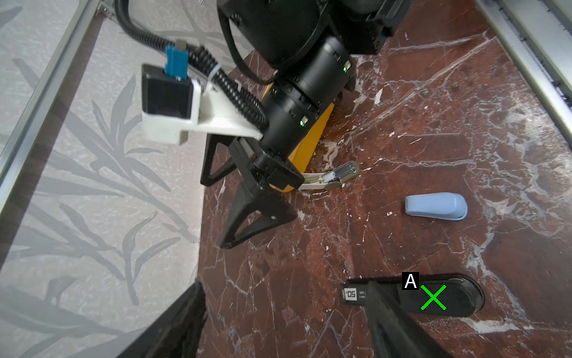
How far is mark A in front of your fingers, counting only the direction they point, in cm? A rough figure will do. Approximately 6 centimeters.
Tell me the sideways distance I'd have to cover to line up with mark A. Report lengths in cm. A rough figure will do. 15 centimeters right.
